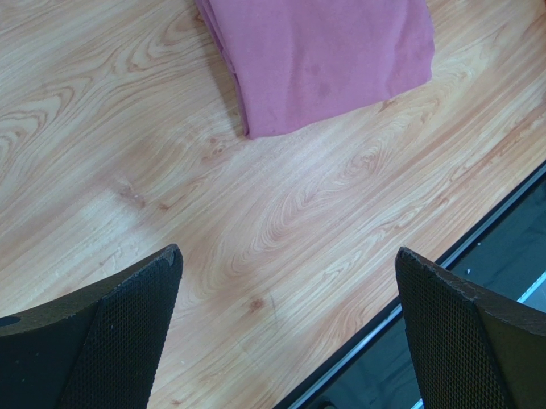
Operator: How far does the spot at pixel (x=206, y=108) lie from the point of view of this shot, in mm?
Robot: About 351 millimeters.
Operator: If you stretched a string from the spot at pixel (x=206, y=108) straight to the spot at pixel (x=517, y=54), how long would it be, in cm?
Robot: My estimate is 39.1 centimeters.
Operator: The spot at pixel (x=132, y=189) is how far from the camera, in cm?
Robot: It's roughly 34.4 centimeters from the lens.
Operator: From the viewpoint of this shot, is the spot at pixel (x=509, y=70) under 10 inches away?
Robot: no
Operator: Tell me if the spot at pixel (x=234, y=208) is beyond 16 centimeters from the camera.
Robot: yes
